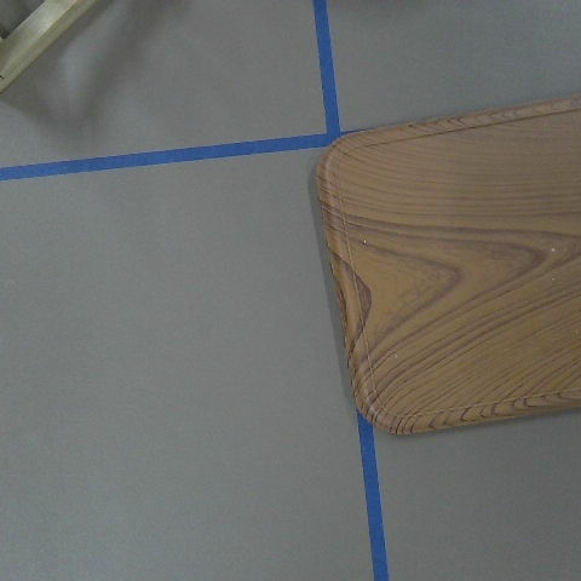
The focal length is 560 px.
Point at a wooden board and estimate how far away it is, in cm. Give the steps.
Location: (488, 233)
Endpoints: (479, 114), (527, 414)
Size in pixels = sqrt((527 - 479)**2 + (414 - 114)**2) = 304 px
Actual size ~ 21.4 cm
Depth = focal length * actual size / size in pixels = 560 * 21.4 / 304 = 39.4 cm
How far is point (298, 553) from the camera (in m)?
0.39
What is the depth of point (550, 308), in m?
0.39
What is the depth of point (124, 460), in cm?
40.7
